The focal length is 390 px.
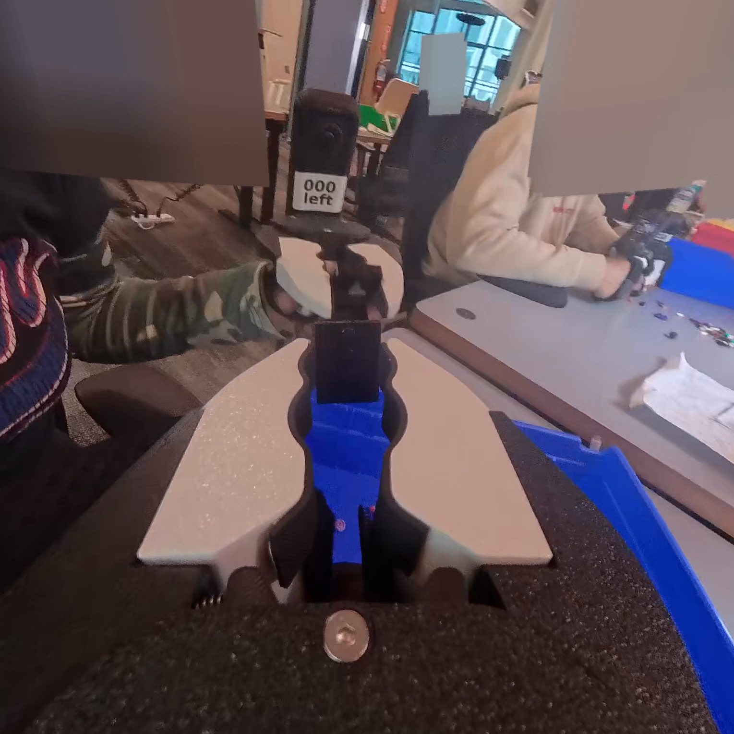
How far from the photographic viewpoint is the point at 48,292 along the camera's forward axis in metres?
0.272

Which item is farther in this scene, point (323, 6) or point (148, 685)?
point (323, 6)

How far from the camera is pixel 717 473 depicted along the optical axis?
47.1 cm

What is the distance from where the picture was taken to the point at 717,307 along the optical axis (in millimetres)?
1073

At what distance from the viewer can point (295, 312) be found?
0.287 meters

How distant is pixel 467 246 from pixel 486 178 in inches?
5.12

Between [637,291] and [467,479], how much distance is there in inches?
43.80

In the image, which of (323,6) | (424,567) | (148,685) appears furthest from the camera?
(323,6)

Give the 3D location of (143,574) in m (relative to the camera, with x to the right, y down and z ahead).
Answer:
(-0.035, 0.032, 0.059)

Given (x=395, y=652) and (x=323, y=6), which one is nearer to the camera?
(x=395, y=652)

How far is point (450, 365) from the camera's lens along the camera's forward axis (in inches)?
22.68

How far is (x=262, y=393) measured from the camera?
3.88 inches

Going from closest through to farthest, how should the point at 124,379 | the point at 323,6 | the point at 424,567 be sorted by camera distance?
the point at 424,567, the point at 124,379, the point at 323,6

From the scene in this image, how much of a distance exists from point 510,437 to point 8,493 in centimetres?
35.2

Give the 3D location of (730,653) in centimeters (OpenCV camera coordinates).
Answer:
(20.5, 16.2, 22.6)

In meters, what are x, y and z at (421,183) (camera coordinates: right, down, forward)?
(0.129, -0.445, 0.942)

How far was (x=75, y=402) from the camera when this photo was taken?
43.16 inches

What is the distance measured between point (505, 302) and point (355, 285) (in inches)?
21.91

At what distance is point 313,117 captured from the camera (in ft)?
0.834

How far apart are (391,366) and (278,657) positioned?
0.260ft

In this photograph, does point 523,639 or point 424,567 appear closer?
point 523,639

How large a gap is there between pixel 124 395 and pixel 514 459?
0.475m

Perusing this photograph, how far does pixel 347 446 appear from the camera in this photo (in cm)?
36.2
